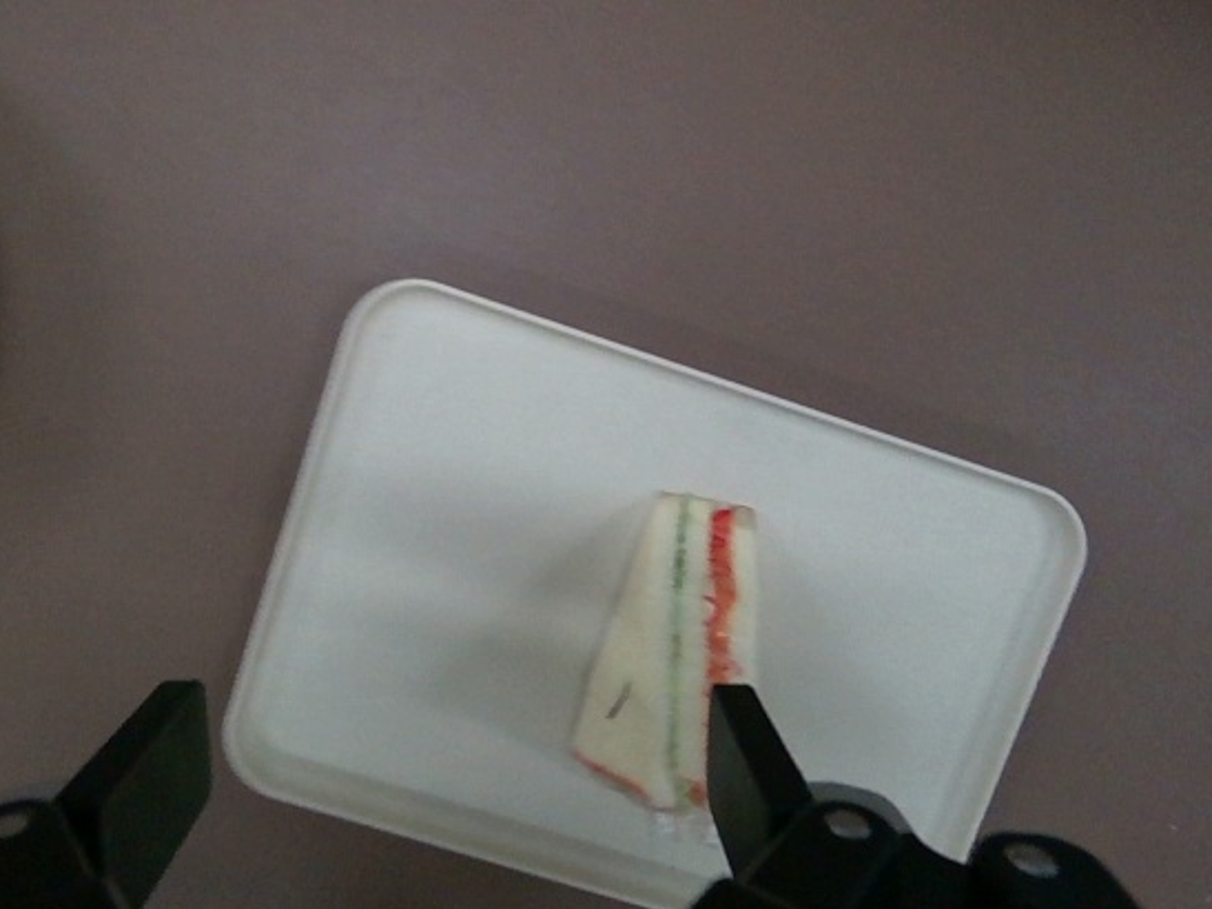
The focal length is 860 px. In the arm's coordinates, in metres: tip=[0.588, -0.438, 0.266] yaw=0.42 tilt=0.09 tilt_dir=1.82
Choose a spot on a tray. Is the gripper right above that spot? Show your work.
Tray: pixel (495, 446)
Spot straight below the gripper: (493, 487)
Gap right in the picture ≈ 0.001 m
Gap up in the picture ≈ 0.019 m
Picture right, in the arm's axes = (cos(yaw), sin(yaw)) = (cos(0.42), sin(0.42)) = (0.913, 0.408)
Picture up, in the arm's axes = (-sin(yaw), cos(yaw)) = (-0.408, 0.913)
Move = gap right · picture right + gap up · picture up = 0.001 · (0.913, 0.408) + 0.019 · (-0.408, 0.913) = (-0.007, 0.018) m
Goal = tip + move = (0.588, -0.438) + (-0.007, 0.018) = (0.581, -0.420) m
Distance to move = √((-0.007)² + 0.018²) = 0.019 m
Lined up (within 0.02 m)? 0.019 < 0.02, so yes
